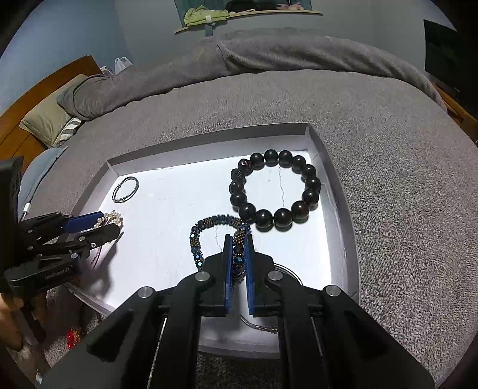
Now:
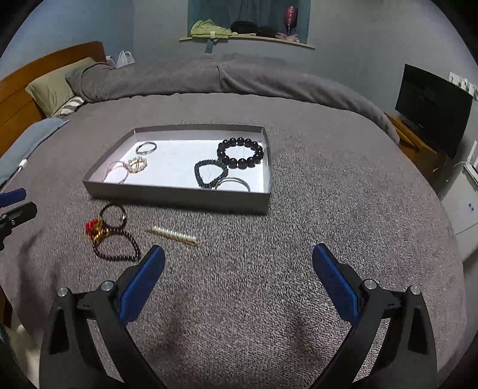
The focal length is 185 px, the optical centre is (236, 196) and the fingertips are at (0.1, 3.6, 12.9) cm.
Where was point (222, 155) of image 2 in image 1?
[240, 203]
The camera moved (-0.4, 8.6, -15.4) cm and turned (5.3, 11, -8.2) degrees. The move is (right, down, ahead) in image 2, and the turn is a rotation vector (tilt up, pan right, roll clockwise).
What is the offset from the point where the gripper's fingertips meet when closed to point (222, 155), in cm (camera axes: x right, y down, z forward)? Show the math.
Match in image 1: (240, 203)
Lens distortion: small
Corrected for the turn = (240, 203) rotated by (-5.3, -11, 8.2) degrees = (202, 218)
Parallax in y = 218 - 155 = 63 px
Pixels from centre = 218 - 196 = 22 px
Depth = (focal length · move down - pixels from centre · move ahead) / parallax = (185 · 8.6 - 22 · (-15.4)) / 63 = (1591 - (-338.8)) / 63 = 1929.8 / 63 = 30.6 cm
Right of the camera ≈ -2.5 cm
Down from the camera ≈ -6.8 cm
Offset = (right, down, depth) - fingertips = (-2.5, -6.8, 30.6) - (0.1, 3.6, 12.9) = (-2.6, -10.4, 17.7) cm
Between the fingers? no
